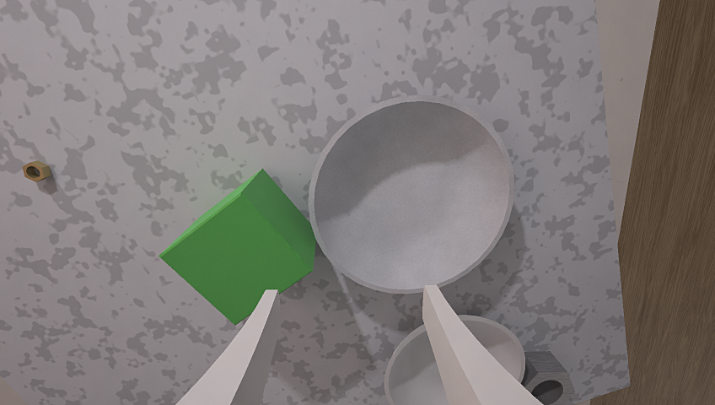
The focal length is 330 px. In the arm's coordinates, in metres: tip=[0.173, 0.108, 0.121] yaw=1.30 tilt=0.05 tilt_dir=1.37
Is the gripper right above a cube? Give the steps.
Cube: pixel (244, 248)
Spot straight below the gripper: (344, 229)
Gap right in the image ~ -0.048 m
Gap up in the image ~ 0.011 m (measured in the arm's xy plane; from this camera angle, the point appears below the landing spot)
Image right, in the arm's axes = (cos(yaw), sin(yaw)) = (cos(1.30), sin(1.30)) = (0.267, 0.964)
Image up, in the arm's axes = (-sin(yaw), cos(yaw)) = (-0.964, 0.267)
Move = gap right * image right + gap up * image up = -0.048 * (0.267, 0.964) + 0.011 * (-0.964, 0.267) = (-0.023, -0.043) m
Goal = tip + move = (0.173, 0.108) + (-0.023, -0.043) = (0.150, 0.065) m
Distance to move = sqrt((-0.023)**2 + (-0.043)**2) = 0.049 m
Lined up (within 0.02 m)? 0.049 >= 0.02, so no
